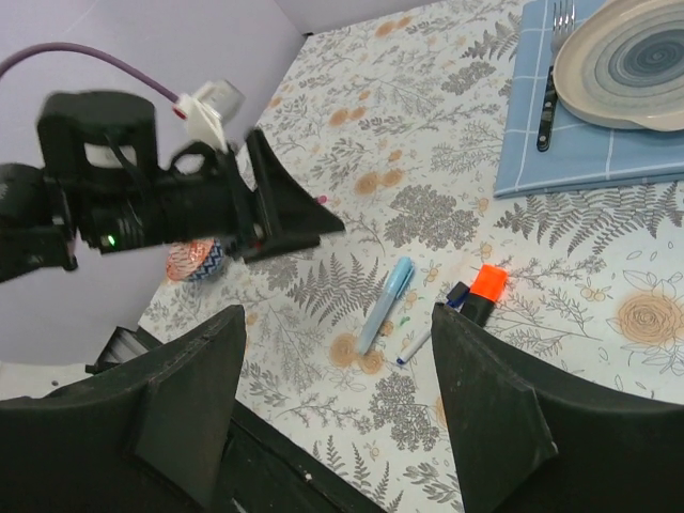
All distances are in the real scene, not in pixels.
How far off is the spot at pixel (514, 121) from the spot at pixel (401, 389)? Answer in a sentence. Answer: The distance separating the spot at pixel (401, 389) and the spot at pixel (514, 121) is roughly 327 mm.
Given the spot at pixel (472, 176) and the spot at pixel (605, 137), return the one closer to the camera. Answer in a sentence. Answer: Between the spot at pixel (605, 137) and the spot at pixel (472, 176), the nearer to the camera turns out to be the spot at pixel (605, 137).
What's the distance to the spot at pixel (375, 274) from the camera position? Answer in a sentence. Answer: From the lens, the spot at pixel (375, 274) is about 504 mm away.
